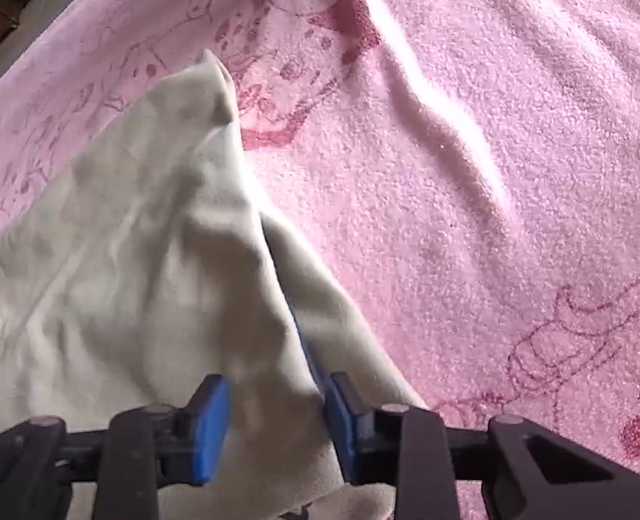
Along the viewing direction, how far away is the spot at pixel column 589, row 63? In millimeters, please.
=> 186 mm
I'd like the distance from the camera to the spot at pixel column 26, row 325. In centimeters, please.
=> 27.2 cm
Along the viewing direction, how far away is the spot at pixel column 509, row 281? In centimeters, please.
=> 17.5 cm
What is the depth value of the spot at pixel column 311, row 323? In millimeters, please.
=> 193 mm
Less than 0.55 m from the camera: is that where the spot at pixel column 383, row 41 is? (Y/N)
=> Y
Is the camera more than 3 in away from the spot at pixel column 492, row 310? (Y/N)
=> Y
